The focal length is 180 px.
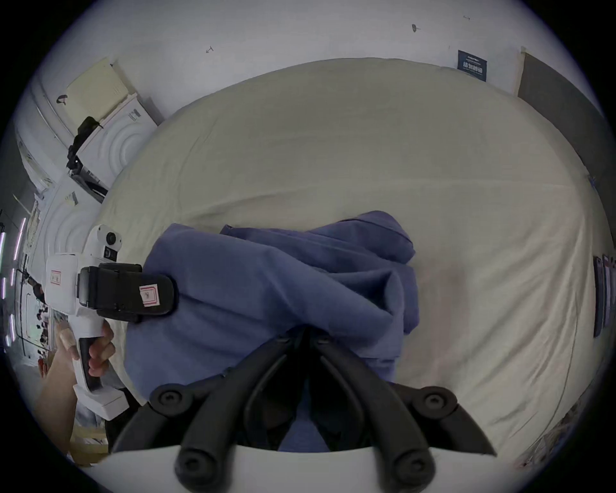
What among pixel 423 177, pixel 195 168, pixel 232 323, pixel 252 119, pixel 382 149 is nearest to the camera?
pixel 232 323

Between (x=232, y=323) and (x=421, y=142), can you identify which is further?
(x=421, y=142)

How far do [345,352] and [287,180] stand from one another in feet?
0.52

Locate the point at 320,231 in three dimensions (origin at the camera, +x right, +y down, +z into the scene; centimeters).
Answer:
(0.9, -1.1, 13.5)

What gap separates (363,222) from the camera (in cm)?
12.5

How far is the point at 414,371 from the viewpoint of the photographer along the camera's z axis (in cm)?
9.1

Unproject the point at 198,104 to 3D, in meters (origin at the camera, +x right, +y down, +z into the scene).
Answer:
(-0.562, -0.730, 0.627)

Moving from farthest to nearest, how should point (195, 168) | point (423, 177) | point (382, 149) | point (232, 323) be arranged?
point (195, 168), point (382, 149), point (423, 177), point (232, 323)

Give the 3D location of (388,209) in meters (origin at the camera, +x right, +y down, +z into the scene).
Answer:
(0.065, -0.030, 0.137)

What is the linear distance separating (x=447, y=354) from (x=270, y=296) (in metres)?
0.13

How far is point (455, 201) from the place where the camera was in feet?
0.41

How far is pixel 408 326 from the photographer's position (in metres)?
0.10

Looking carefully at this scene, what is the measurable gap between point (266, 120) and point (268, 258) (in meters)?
0.27

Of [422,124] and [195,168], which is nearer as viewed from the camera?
[422,124]

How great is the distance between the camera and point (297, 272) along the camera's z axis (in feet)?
0.34

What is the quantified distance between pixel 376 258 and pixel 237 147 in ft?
0.81

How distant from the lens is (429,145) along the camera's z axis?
15.8 cm

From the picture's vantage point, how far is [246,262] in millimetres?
112

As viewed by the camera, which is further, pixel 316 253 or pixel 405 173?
pixel 405 173

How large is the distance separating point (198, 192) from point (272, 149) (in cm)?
11.4

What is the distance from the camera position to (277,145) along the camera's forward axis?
20.9 centimetres

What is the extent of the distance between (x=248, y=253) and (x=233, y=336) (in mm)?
60

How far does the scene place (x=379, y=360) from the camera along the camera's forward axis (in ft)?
0.28
